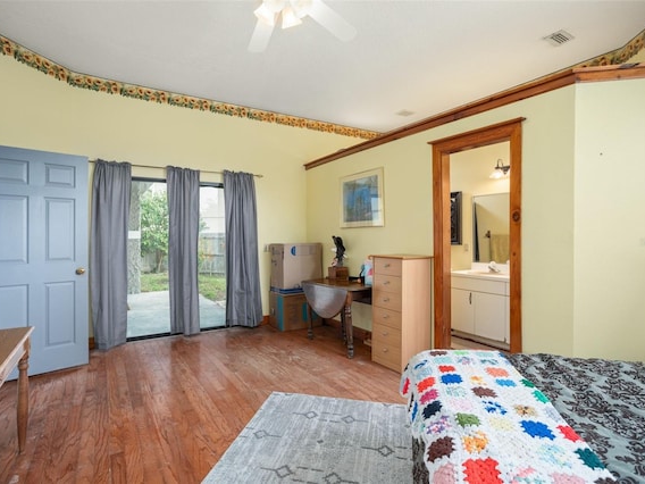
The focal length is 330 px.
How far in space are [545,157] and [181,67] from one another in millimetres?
3327

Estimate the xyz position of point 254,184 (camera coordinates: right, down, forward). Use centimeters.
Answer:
(-92, -77, 448)

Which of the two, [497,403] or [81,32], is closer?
[497,403]

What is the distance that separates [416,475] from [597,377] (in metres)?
0.92

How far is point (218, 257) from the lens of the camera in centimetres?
434

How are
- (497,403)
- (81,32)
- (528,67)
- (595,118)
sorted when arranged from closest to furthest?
(497,403) → (595,118) → (81,32) → (528,67)

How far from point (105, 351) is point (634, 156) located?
4771mm

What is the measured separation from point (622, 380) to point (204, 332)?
3.92 metres

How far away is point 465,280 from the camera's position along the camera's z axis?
12.7 ft

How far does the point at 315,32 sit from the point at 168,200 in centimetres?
242

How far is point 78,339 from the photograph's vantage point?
3075 mm

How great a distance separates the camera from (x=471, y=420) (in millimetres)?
1021

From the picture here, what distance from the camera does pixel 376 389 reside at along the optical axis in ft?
8.59

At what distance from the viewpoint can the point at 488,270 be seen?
4071 mm

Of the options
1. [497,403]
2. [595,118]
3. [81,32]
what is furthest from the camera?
[81,32]

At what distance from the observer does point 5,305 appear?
2739 mm

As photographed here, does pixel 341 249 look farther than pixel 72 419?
Yes

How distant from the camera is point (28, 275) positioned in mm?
2842

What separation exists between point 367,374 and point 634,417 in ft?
6.57

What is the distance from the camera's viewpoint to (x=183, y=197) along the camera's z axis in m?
3.94

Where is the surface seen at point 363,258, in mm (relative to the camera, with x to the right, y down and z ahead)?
(491, 196, 3974)

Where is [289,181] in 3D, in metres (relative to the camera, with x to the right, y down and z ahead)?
(-0.49, -0.88, 4.80)

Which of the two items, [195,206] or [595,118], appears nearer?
[595,118]
